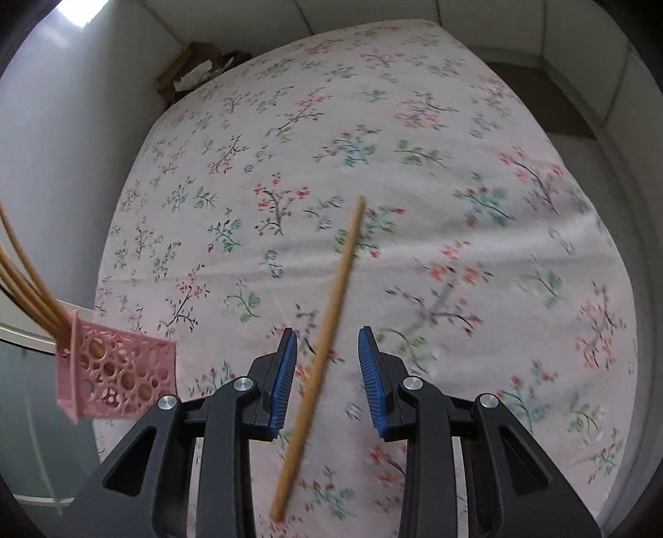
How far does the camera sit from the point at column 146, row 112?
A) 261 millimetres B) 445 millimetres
B)
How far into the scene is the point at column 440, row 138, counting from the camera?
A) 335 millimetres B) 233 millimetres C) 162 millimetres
C)
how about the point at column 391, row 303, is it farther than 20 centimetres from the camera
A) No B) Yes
A)
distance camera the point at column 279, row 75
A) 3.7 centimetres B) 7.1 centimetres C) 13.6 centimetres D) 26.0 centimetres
D)
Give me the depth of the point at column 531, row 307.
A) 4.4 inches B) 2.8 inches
A)
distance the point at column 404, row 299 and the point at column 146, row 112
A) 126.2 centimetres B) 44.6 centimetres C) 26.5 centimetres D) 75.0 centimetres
D)
